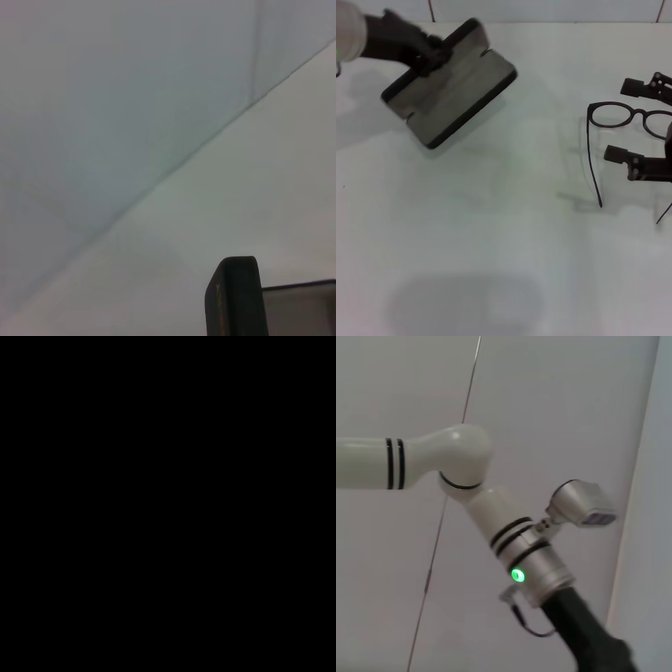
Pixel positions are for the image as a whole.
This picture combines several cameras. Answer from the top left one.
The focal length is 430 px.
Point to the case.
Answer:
(281, 308)

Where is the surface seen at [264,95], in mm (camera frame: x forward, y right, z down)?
(573, 127, -96)

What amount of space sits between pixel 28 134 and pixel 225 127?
0.28 meters

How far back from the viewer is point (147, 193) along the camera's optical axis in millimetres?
463

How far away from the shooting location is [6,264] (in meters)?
0.34

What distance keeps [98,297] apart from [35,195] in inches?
4.57

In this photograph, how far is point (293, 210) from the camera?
1.407 ft

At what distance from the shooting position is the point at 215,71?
1.489 ft

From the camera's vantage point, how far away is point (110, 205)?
41.5 cm

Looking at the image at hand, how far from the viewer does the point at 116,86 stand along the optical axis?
349 mm

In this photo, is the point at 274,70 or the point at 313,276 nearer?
the point at 313,276

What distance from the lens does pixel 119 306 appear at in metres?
0.38

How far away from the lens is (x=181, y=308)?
0.37 metres

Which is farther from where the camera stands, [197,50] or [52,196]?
[197,50]

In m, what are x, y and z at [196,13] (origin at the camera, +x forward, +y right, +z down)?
(0.392, 0.026, -0.140)

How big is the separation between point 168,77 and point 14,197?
0.18 meters

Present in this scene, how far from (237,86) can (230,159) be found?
87 millimetres

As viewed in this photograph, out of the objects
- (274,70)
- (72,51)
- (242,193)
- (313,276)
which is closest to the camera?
(72,51)
